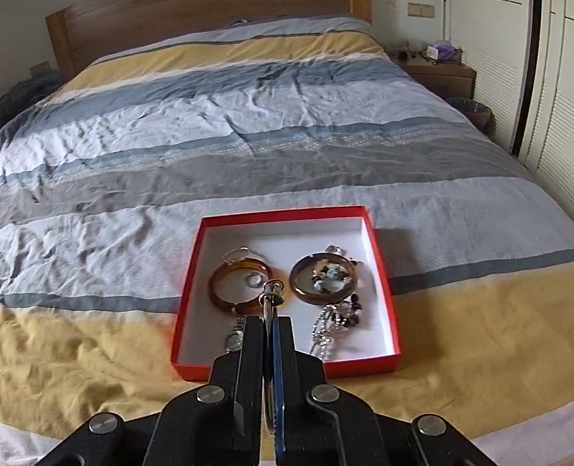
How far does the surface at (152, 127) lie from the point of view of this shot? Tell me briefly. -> Roughly 81.0 cm from the viewpoint.
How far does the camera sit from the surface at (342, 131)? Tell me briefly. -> Estimated at 68.3 cm.
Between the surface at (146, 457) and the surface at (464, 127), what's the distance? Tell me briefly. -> Just about 81.4 cm.
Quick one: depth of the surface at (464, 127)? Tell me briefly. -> 68.0 cm.
